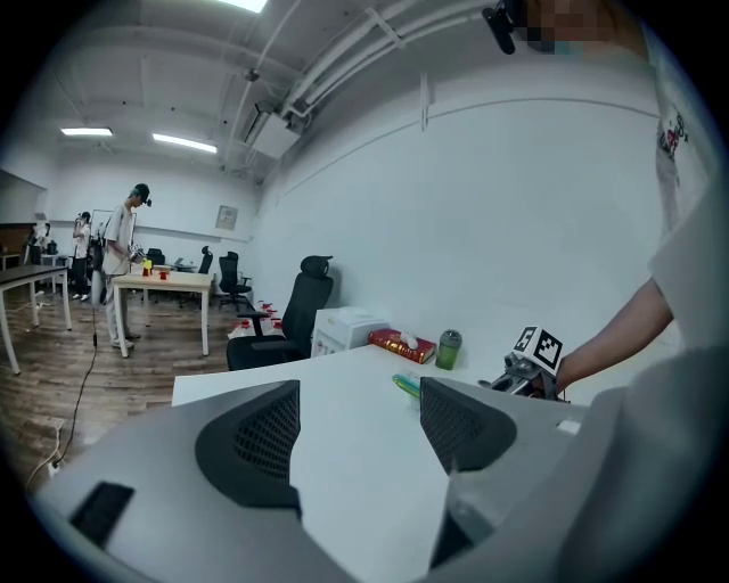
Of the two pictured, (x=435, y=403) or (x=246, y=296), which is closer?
(x=435, y=403)

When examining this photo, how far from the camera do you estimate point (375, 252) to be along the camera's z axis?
3.508ft

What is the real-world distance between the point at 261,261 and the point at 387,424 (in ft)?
11.146

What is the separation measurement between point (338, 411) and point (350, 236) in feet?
3.732

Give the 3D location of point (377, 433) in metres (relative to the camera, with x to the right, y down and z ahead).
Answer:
(0.028, 0.283, 0.296)

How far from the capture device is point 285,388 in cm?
7.6

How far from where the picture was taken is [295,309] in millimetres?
1246

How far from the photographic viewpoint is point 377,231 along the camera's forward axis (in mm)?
1062

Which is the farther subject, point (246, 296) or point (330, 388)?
point (246, 296)

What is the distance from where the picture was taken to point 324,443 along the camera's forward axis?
25.2 cm

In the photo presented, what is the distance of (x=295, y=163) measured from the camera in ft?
7.447

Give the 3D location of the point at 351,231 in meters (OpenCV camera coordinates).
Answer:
(-0.093, -0.464, 1.234)

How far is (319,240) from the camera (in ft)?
5.017

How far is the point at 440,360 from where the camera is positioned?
645mm

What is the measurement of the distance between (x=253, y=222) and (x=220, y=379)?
4745mm

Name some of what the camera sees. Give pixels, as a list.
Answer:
- pouch (406,386)

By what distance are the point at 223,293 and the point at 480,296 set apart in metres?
4.729

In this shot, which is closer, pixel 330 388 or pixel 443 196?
pixel 330 388
